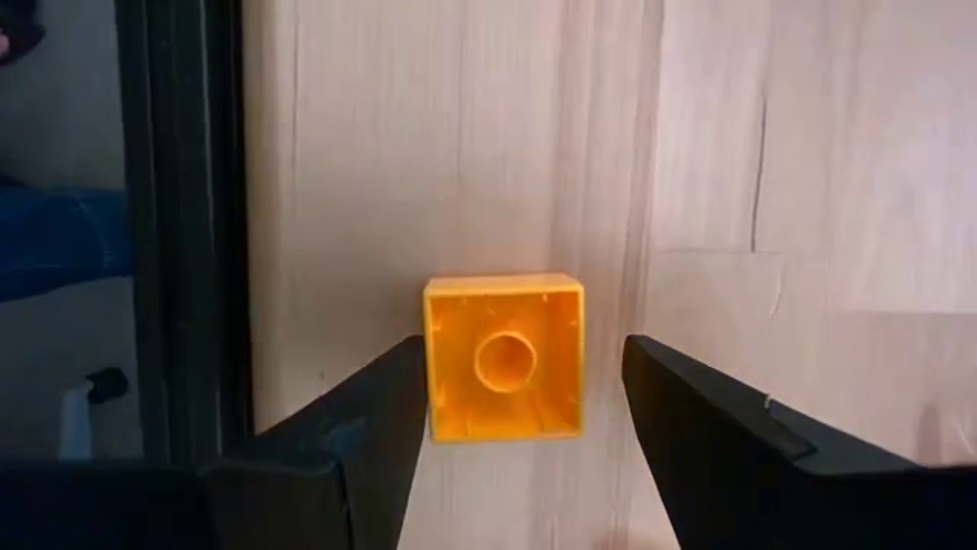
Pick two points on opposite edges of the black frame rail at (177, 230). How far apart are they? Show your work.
True size ≈ 2.6 cm
Endpoints: (133, 232), (246, 229)
Size in the image = sqrt((246 - 133)^2 + (232 - 229)^2) = 113 px
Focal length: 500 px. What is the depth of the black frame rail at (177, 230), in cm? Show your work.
Distance from the camera = focal length * true size / size in the image = 500 * 2.6 / 113 = 11.5 cm
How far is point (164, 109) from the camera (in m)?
0.112
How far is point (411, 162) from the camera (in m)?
0.119
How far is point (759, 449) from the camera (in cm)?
6.6
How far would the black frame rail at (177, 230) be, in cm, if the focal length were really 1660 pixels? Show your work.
Distance from the camera = focal length * true size / size in the image = 1660 * 2.6 / 113 = 38.2 cm
